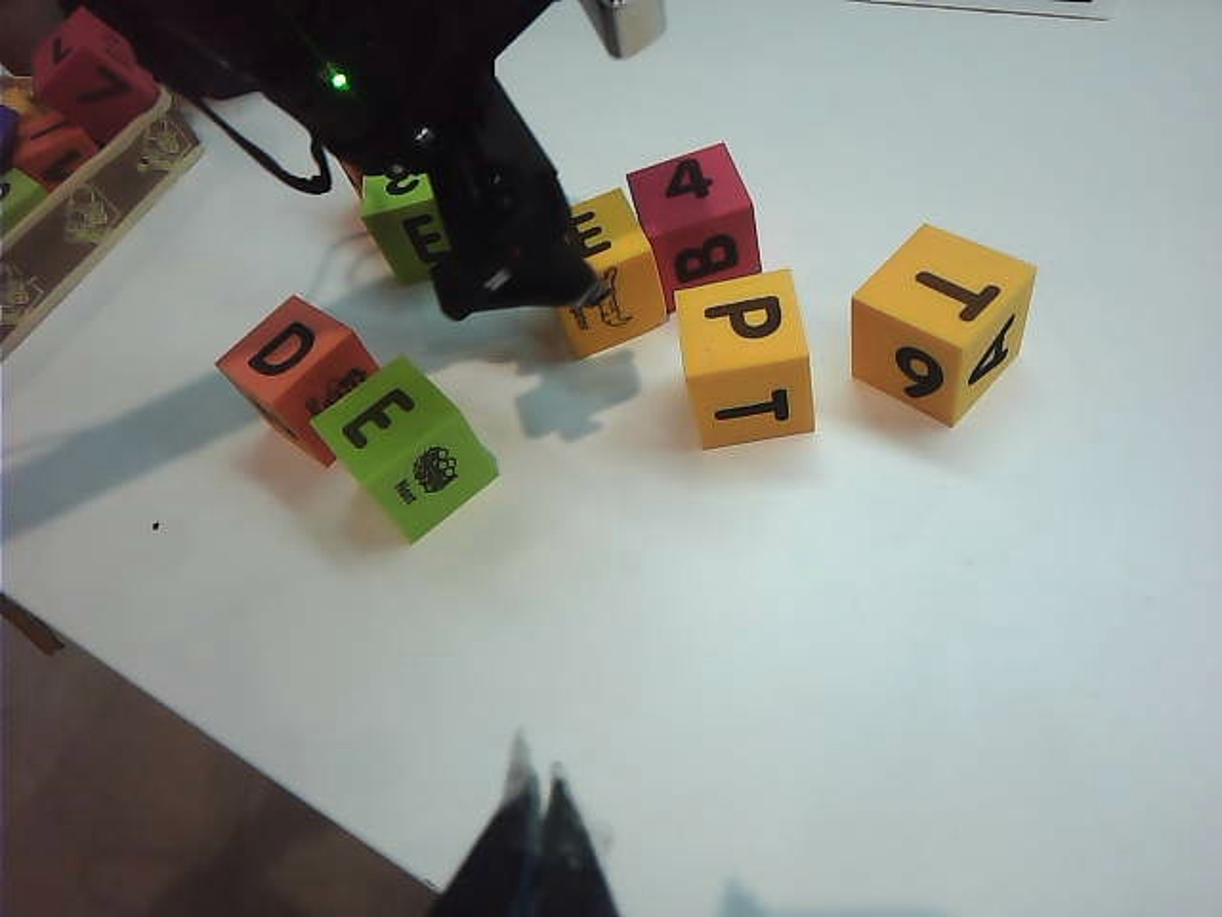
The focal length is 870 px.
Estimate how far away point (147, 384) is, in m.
0.496
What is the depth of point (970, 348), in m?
0.330
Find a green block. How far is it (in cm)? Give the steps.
Location: (396, 430)
Endpoints: (359, 385), (457, 507)
Span in the image = √((457 - 359)² + (507 - 385)²) = 156 px
True span ≈ 6.9 cm
Distance = focal length · true span / span in the image = 870 · 6.9 / 156 = 38.5 cm
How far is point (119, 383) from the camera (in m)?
0.503
